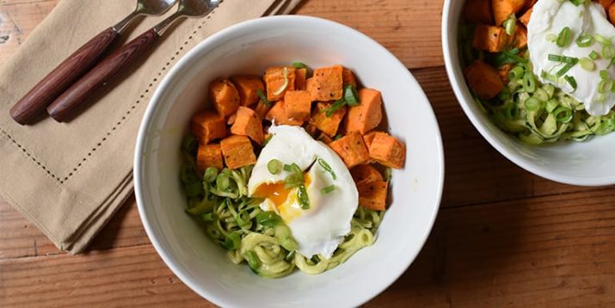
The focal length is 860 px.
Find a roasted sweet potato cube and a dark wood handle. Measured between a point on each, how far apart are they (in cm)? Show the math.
Roasted sweet potato cube: pixel (365, 112), depth ≈ 53.2 cm
Dark wood handle: pixel (99, 77), depth ≈ 55.7 cm
Gap across the image ≈ 17.1 cm
Depth gap = 55.7 - 53.2 = 2.5 cm
Distance = √(gap across the image² + depth gap²) = √(17.1² + 2.5²) = 17.3 cm
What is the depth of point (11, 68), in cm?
56.3
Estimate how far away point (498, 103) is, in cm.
56.1
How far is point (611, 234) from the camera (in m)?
0.61
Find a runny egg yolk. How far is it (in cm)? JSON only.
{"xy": [283, 198], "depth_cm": 53.2}
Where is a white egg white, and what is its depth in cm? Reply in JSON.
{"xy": [322, 205], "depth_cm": 52.8}
